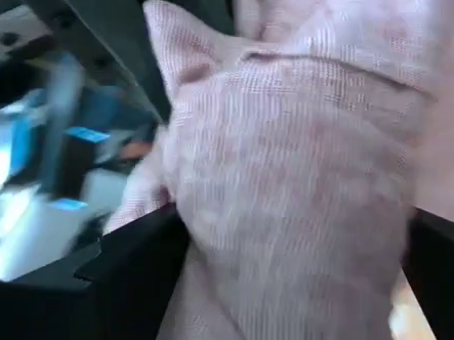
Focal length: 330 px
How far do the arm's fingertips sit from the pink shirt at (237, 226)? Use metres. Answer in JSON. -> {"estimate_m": 0.036}
